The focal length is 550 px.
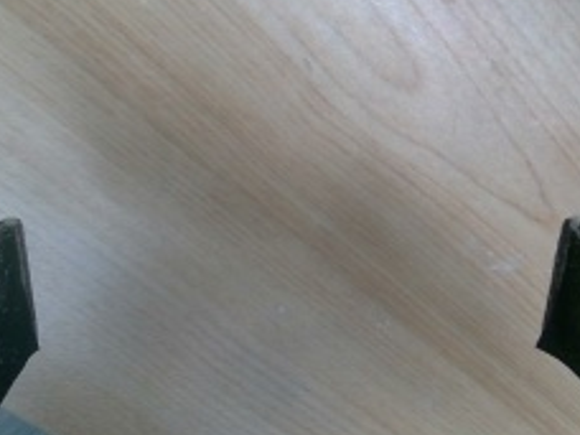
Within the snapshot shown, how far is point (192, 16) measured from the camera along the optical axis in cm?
11.3

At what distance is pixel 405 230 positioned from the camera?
0.435 feet

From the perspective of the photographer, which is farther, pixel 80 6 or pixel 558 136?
pixel 558 136

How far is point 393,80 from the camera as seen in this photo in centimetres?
12.2

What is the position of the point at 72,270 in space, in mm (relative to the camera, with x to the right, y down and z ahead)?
(-51, 13, 127)

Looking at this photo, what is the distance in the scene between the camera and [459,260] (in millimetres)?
137

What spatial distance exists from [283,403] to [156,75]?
8.7 centimetres

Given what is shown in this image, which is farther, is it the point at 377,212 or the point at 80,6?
the point at 377,212

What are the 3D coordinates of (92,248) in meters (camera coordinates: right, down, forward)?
(-0.046, 0.007, 0.126)

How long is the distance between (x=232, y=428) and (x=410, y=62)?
10.1cm

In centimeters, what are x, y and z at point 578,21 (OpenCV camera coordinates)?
(6.2, -4.2, 12.2)

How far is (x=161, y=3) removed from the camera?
11.1 centimetres

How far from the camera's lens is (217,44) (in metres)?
0.12

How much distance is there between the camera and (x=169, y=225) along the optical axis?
0.413 feet

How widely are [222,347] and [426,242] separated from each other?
0.06 metres

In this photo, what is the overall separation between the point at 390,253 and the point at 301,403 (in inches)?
1.82

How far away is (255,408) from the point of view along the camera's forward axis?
0.469 ft

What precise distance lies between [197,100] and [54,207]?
40 mm

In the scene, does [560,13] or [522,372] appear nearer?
[560,13]

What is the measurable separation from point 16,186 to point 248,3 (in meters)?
0.06

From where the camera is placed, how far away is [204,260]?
130mm
